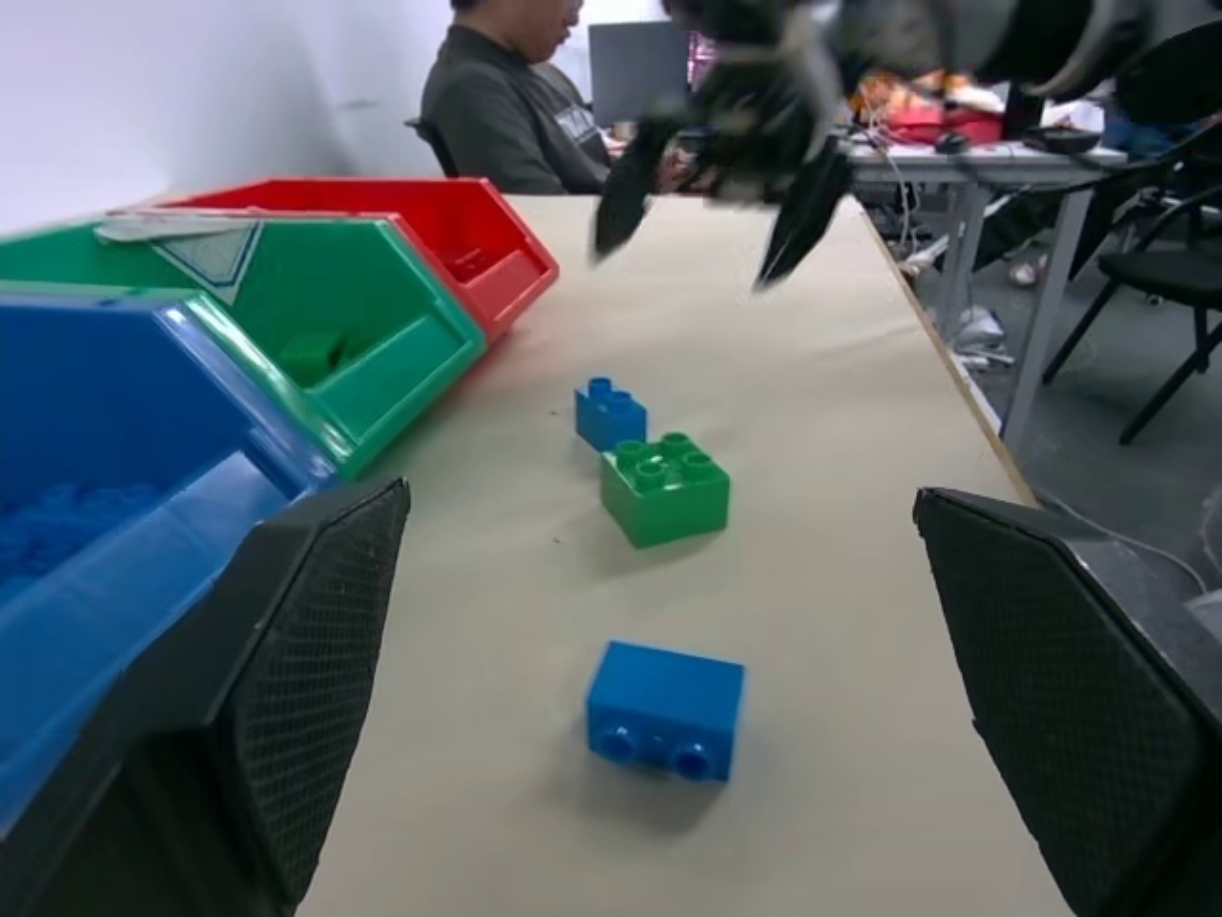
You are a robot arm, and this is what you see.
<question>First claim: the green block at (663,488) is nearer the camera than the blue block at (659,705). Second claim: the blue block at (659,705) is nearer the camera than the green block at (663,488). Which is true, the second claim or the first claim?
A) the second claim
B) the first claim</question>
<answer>A) the second claim</answer>
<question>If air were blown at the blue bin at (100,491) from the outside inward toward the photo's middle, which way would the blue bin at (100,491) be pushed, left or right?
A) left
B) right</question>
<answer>B) right</answer>
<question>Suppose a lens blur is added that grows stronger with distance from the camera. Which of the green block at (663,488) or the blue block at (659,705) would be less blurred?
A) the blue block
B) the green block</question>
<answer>A) the blue block</answer>
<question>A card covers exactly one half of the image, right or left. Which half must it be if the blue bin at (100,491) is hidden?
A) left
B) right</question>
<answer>A) left</answer>
